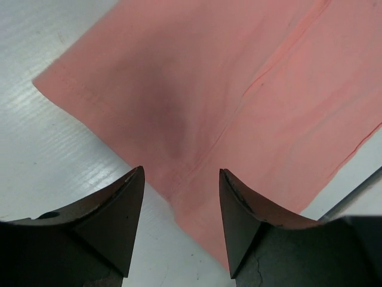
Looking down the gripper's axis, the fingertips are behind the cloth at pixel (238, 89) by 10.3 cm.
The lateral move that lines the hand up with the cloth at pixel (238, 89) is 5.2 cm right.
